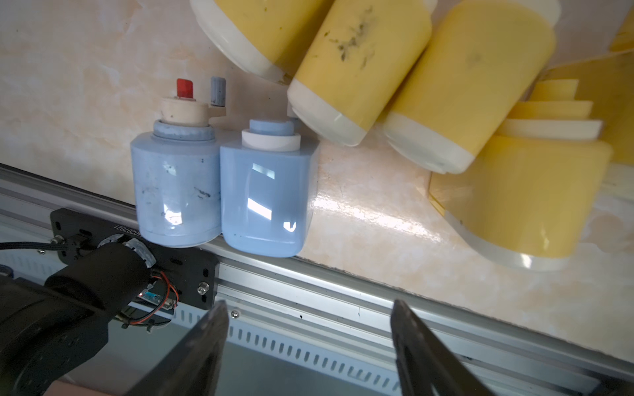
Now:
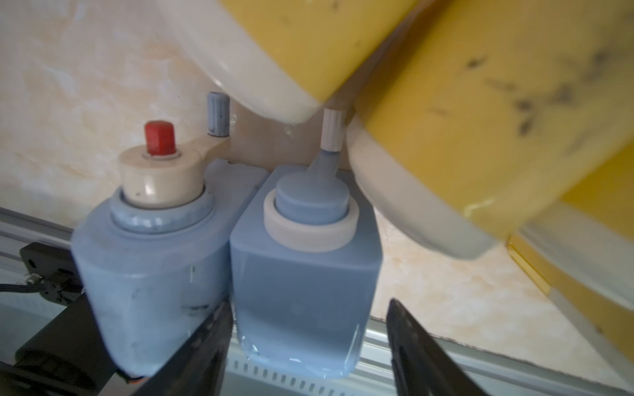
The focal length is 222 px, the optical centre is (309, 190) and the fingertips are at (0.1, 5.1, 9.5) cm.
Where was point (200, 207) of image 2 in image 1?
[206, 132]
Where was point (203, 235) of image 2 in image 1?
[208, 146]
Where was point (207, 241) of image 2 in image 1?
[210, 149]
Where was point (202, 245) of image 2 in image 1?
[207, 150]
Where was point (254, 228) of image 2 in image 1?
[238, 142]
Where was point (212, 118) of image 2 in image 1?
[214, 93]
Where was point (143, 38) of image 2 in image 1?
[171, 45]
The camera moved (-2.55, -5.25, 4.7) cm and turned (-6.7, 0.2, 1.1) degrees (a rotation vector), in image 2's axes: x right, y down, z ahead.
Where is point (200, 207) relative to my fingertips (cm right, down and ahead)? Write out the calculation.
In image 1: (206, 132)
Lens distortion: small
Corrected for the turn = (206, 132) rotated by (6.7, -0.2, -1.1) degrees = (200, 105)
Parallax in y = 105 − 207 = -102 px
Pixels from centre = 105 − 190 = -85 px
Depth = (focal length × move down − pixels from centre × move ahead) ÷ parallax = (222 × (-5.25) − (-85) × 4.7) ÷ (-102) = (-1165.5 − (-399.5)) ÷ (-102) = -766 ÷ (-102) = 7.5 cm
Right of the camera = (x − centre x) × depth ÷ focal length = (200 − 309) × 7.5 ÷ 222 = -3.7 cm
Down from the camera = (y − centre y) × depth ÷ focal length = (207 − 190) × 7.5 ÷ 222 = 0.6 cm
From the fingertips = (right, down, depth) − fingertips = (-3.7, 0.6, 7.5) − (0.1, 5.1, 9.5) = (-3.8, -4.5, -2.0) cm
Would the fingertips close on that exact spot? no
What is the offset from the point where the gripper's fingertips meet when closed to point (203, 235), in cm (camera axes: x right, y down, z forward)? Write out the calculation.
In image 1: (208, 146)
Lens distortion: small
Corrected for the turn = (208, 146) rotated by (6.7, -0.2, -1.1) degrees = (203, 120)
Parallax in y = 120 − 235 = -115 px
Pixels from centre = 120 − 190 = -70 px
Depth = (focal length × move down − pixels from centre × move ahead) ÷ parallax = (222 × (-5.25) − (-70) × 4.7) ÷ (-115) = (-1165.5 − (-329)) ÷ (-115) = -836.5 ÷ (-115) = 7.3 cm
Right of the camera = (x − centre x) × depth ÷ focal length = (203 − 309) × 7.3 ÷ 222 = -3.5 cm
Down from the camera = (y − centre y) × depth ÷ focal length = (235 − 190) × 7.3 ÷ 222 = 1.5 cm
From the fingertips = (right, down, depth) − fingertips = (-3.5, 1.5, 7.3) − (0.1, 5.1, 9.5) = (-3.6, -3.6, -2.2) cm
Would the fingertips close on that exact spot? no
